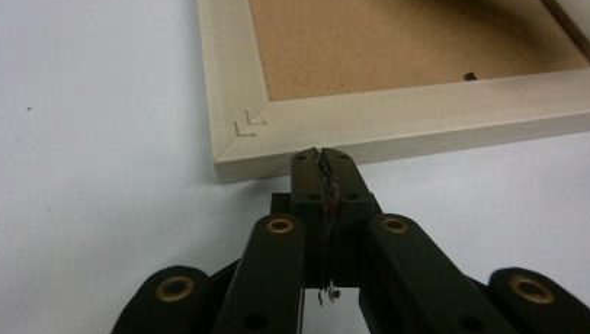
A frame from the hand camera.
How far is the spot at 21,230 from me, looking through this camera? Depth: 110 millimeters.
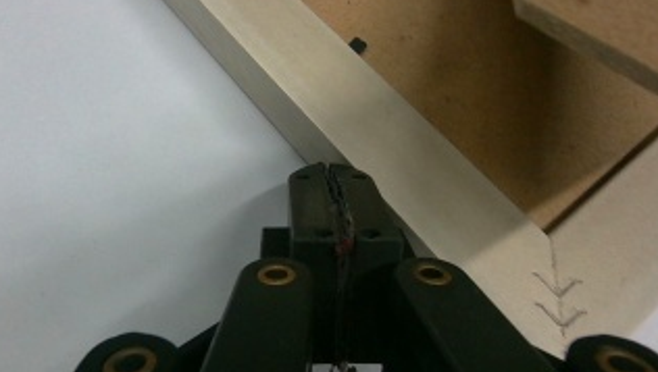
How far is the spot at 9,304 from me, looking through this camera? Depth: 96 millimeters.
